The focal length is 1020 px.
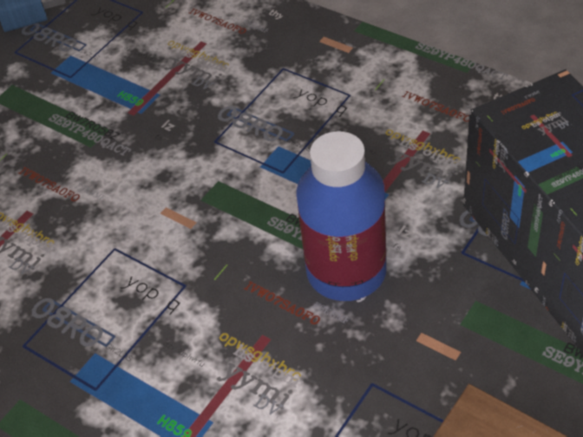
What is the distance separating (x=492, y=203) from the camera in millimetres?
624

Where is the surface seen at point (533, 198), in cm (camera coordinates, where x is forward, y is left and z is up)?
(57.0, -13.6, 1.1)

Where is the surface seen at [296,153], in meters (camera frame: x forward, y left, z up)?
(0.713, -0.003, 0.045)

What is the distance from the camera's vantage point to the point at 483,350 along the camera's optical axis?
59.9 centimetres

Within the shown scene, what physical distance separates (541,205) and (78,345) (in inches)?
11.42

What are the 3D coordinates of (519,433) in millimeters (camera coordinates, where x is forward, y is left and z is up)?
(475, -107, -101)

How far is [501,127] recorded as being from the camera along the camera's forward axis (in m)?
0.588

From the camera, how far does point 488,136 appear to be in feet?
1.941

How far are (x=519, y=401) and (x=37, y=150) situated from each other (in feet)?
1.258

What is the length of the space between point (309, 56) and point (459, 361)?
287 mm

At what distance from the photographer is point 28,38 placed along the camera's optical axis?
81.8cm

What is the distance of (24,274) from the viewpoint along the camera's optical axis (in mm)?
666

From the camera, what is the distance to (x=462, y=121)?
28.27 inches

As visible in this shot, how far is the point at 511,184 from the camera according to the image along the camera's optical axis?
58.8cm

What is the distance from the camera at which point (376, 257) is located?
609 mm
